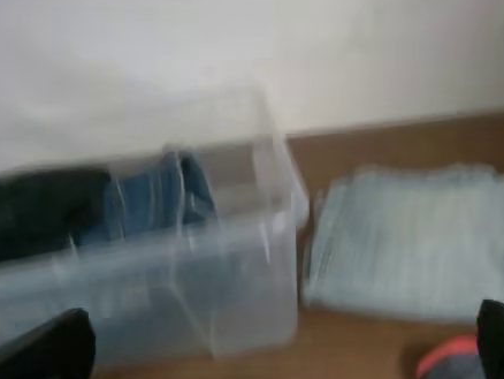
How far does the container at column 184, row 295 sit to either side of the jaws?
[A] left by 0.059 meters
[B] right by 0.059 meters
A
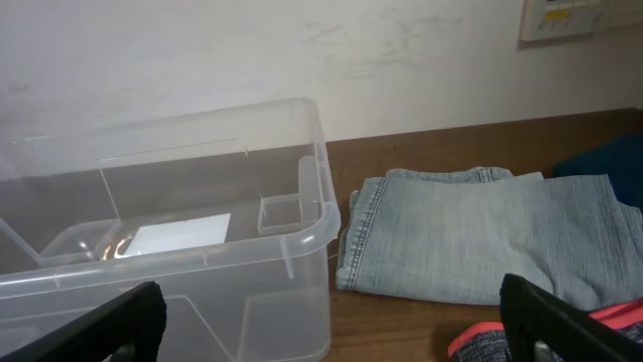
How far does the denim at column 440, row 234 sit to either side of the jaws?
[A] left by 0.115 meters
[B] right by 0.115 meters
B
